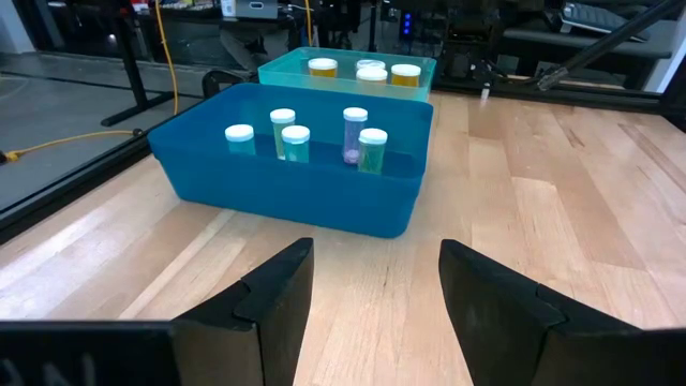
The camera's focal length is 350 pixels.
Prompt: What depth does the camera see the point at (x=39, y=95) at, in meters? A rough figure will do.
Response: 2.59 meters

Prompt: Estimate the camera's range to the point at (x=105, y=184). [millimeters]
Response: 373 millimeters

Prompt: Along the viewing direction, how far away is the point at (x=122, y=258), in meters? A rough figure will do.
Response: 0.28 meters

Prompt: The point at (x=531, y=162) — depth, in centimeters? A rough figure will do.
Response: 44 centimeters

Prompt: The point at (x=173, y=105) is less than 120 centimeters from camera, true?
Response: No

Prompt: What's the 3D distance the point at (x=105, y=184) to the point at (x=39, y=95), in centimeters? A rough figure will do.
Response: 312 centimeters

